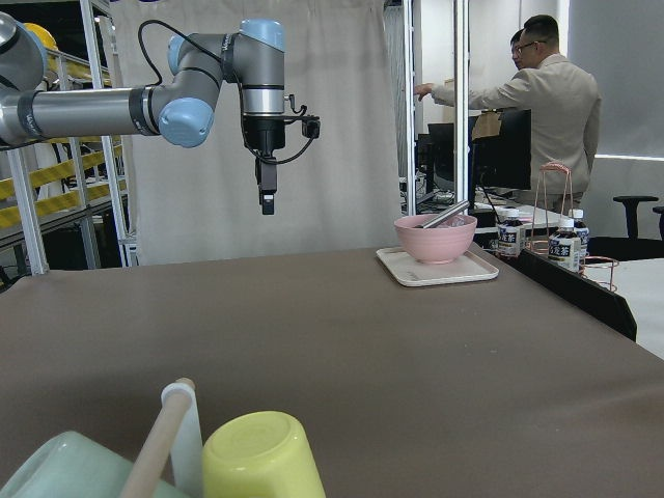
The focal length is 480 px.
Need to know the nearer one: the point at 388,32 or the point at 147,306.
the point at 147,306
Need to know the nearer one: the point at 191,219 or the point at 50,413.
the point at 50,413
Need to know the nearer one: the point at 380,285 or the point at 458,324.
the point at 458,324
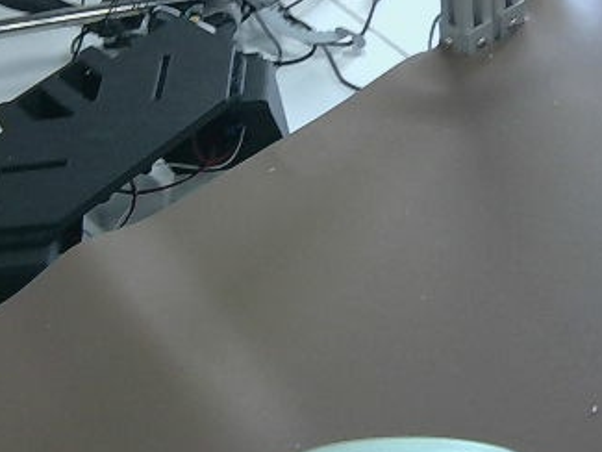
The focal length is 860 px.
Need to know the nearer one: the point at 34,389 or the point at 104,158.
the point at 34,389
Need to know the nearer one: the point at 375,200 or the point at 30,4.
the point at 375,200
